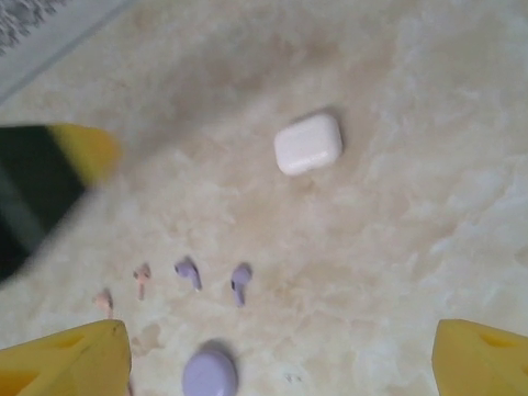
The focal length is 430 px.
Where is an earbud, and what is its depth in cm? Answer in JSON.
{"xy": [240, 278], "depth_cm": 37.4}
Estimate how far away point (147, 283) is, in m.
0.437
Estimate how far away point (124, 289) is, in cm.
45.1
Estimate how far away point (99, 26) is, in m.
0.609
